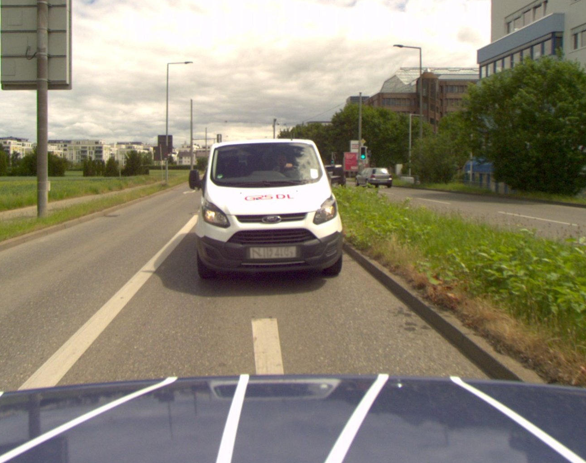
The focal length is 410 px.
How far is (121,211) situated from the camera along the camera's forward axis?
49.1 ft

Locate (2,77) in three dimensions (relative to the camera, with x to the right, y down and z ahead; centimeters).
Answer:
(-897, -467, 1114)

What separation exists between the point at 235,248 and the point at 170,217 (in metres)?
9.18

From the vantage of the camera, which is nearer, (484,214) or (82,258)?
(82,258)

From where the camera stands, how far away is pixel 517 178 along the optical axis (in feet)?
67.9

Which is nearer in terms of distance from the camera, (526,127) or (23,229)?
(23,229)

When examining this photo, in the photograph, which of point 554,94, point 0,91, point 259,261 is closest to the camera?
point 259,261

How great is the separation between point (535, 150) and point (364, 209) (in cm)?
1084

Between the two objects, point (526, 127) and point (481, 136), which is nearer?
point (526, 127)

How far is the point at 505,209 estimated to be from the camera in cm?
1580

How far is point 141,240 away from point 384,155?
68617 mm

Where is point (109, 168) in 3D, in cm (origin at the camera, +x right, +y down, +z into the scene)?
(-3138, -1062, 6570)

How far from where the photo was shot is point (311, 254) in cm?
493

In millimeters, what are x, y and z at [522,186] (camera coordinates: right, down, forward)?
(9855, -2131, 19229)

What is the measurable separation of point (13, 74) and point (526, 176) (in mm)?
20148

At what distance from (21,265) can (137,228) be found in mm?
4151

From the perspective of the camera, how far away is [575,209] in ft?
51.0

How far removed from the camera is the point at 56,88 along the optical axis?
1154cm

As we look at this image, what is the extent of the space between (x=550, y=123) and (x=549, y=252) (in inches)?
562

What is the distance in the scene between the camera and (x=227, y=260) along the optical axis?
189 inches

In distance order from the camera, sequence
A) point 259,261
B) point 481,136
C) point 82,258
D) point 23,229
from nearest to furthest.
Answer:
point 259,261 < point 82,258 < point 23,229 < point 481,136

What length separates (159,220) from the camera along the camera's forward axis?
12.4 metres

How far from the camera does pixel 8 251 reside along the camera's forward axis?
7.71m
